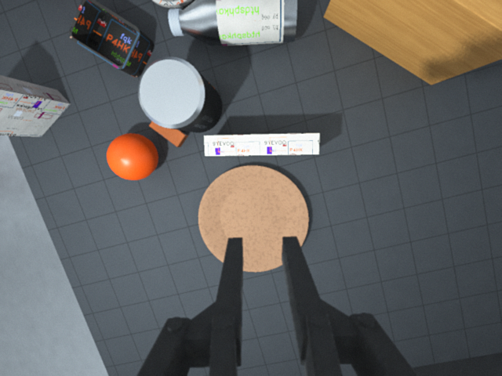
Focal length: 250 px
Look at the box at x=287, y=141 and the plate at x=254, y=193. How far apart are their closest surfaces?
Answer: approximately 1.7cm
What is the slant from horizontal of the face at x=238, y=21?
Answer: approximately 29°
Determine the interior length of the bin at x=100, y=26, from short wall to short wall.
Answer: approximately 7.8cm
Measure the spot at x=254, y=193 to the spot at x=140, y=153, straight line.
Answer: approximately 17.1cm
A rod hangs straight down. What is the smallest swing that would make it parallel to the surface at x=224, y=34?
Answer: approximately 35°
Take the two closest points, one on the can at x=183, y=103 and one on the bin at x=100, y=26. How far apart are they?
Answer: approximately 6.0cm
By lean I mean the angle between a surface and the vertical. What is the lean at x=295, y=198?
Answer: approximately 69°
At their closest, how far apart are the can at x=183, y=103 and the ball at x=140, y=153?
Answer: approximately 4.4cm
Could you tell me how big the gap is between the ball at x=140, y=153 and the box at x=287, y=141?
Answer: approximately 8.0cm
